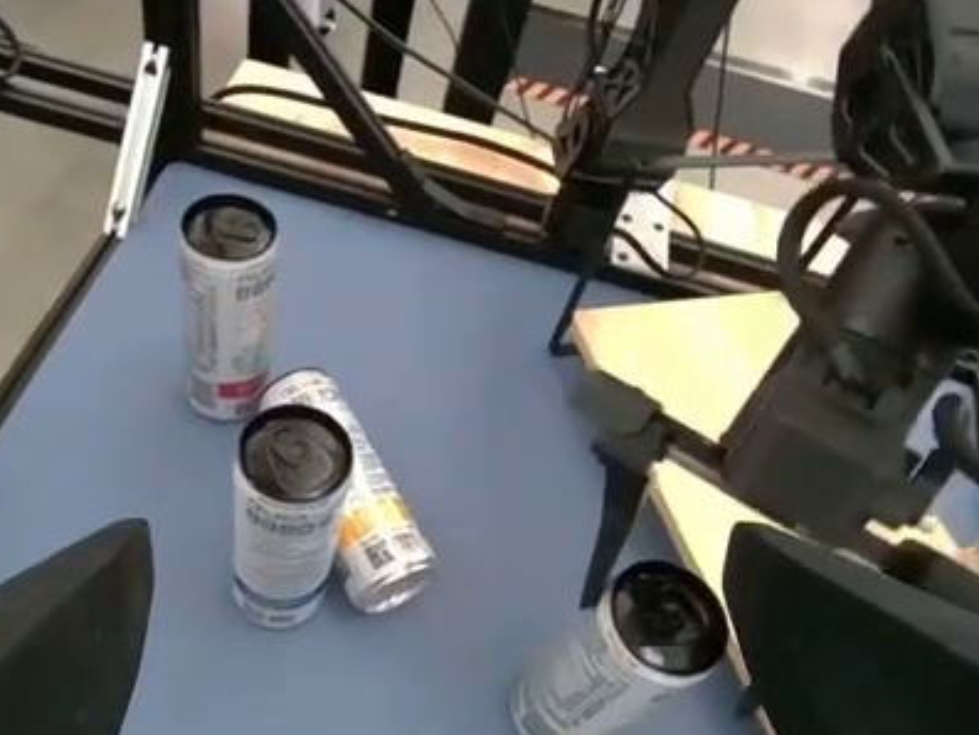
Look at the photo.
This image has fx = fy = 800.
To reach the silver can near (230, 225), how far do I go left or right, up or down, forward or back in m? Roughly is fine.
left: 0.09, up: 0.00, forward: 0.36

